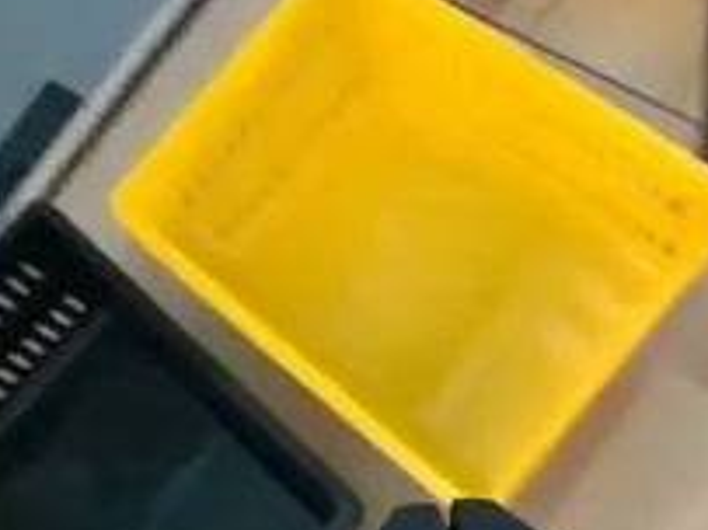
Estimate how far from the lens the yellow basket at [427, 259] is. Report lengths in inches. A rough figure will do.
15 inches
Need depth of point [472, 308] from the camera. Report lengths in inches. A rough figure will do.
15 inches
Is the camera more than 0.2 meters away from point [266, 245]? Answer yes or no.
yes
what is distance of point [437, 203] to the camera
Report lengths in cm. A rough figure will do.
40 centimeters
